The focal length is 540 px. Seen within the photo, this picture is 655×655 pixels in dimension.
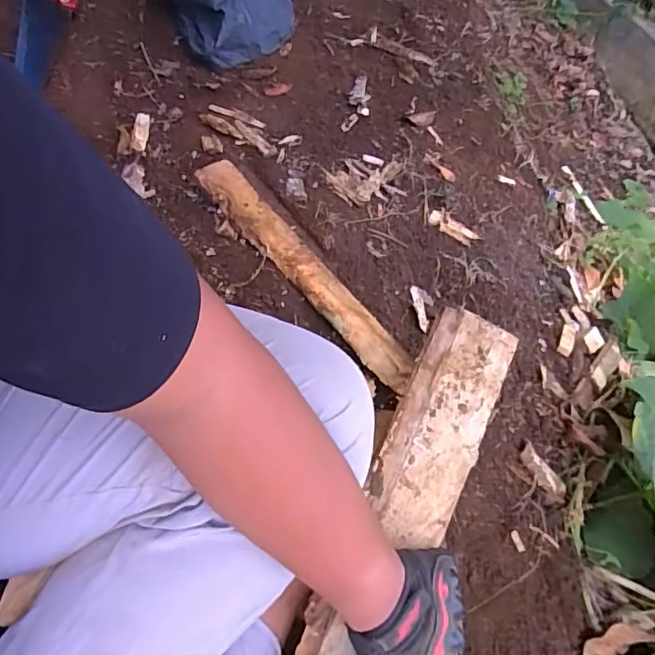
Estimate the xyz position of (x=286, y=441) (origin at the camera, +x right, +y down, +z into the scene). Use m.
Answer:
(-0.025, 0.067, 0.334)

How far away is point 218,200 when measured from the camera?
2.597 ft

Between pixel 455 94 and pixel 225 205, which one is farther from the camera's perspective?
pixel 455 94

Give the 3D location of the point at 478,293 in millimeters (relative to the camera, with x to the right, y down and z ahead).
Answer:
(244, -58, 886)

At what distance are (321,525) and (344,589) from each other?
69 millimetres

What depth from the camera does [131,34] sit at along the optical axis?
0.980 meters

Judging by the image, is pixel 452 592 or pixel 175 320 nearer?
pixel 175 320

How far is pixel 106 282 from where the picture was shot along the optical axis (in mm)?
231

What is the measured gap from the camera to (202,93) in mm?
927

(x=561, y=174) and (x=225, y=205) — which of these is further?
(x=561, y=174)

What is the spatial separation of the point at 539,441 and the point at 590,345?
0.261m

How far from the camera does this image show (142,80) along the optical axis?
915 millimetres

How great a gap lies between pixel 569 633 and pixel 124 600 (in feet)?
1.706

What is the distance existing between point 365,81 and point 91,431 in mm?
898

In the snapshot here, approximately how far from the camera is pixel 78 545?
43.1cm

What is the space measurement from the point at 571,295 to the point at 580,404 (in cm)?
29.3

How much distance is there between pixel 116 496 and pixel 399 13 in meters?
1.283

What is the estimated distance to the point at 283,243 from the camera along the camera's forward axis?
0.761 meters

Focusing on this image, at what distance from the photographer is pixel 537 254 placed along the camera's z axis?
1085 mm

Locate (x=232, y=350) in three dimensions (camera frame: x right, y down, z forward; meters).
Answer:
(-0.054, 0.012, 0.305)

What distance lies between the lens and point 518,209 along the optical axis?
1099 mm

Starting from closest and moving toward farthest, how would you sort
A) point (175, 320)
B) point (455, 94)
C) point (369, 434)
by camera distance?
point (175, 320) → point (369, 434) → point (455, 94)

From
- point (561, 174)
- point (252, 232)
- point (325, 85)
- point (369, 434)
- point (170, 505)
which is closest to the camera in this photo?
point (170, 505)
